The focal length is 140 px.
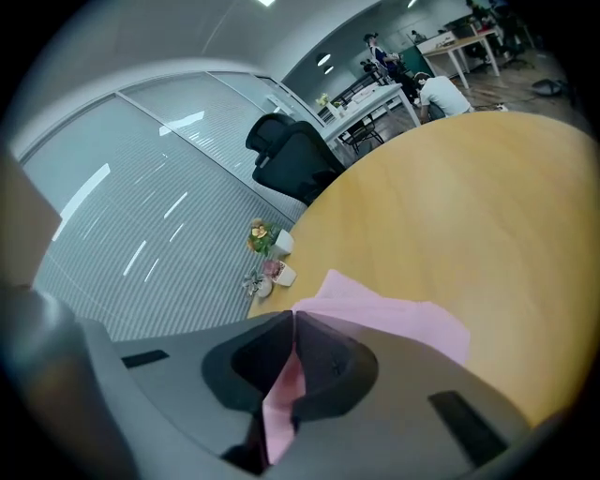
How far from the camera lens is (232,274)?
0.647 meters

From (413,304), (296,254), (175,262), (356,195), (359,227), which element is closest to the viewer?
(413,304)

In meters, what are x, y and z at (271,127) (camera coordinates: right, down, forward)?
(-0.126, -0.557, 0.571)

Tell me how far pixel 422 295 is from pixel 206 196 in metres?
0.867

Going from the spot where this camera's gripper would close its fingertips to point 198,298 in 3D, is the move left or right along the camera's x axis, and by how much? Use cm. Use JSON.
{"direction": "left", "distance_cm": 41.8}

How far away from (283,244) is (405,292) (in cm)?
34.2

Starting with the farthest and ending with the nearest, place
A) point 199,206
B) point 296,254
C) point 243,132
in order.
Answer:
1. point 243,132
2. point 199,206
3. point 296,254

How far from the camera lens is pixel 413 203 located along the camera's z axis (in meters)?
0.205

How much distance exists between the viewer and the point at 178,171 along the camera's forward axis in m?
0.563

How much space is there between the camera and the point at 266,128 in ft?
1.886

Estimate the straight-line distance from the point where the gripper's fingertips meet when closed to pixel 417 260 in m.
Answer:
0.183

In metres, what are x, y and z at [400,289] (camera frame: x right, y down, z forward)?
(0.138, 0.063, 0.159)

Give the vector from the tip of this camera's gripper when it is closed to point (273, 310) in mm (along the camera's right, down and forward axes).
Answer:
(-57, 127, 243)

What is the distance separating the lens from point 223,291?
59.5cm

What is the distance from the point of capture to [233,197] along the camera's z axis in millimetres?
756

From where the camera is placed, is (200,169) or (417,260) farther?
(200,169)

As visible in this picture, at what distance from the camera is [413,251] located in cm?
17.0

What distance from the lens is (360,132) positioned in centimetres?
155.6

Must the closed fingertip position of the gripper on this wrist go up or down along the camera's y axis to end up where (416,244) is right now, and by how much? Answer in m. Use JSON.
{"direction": "up", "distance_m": 0.050}

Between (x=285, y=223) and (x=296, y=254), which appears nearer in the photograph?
(x=296, y=254)

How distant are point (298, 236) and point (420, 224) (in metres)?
0.359

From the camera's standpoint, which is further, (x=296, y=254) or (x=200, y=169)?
(x=200, y=169)

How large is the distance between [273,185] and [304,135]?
0.406 meters

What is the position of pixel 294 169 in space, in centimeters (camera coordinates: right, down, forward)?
(-1.4, -39.2, 70.5)

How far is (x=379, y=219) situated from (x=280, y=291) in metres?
0.300

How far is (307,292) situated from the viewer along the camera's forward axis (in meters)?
0.298

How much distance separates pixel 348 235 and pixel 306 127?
1.568 ft
